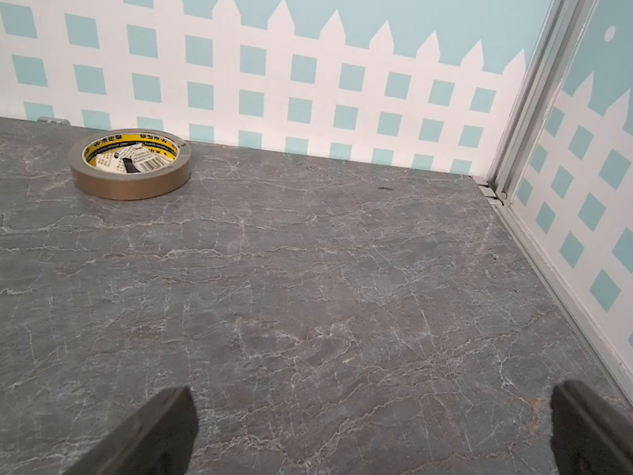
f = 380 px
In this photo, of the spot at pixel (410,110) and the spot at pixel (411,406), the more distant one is the spot at pixel (410,110).
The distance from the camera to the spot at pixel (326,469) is 210 mm.
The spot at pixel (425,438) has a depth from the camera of 225 mm.
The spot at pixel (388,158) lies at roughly 536 mm from the camera.
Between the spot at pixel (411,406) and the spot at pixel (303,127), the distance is 369 mm.
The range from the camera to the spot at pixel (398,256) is 348 mm.
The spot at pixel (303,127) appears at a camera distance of 512 mm.
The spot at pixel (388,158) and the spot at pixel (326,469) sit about 406 mm from each other.
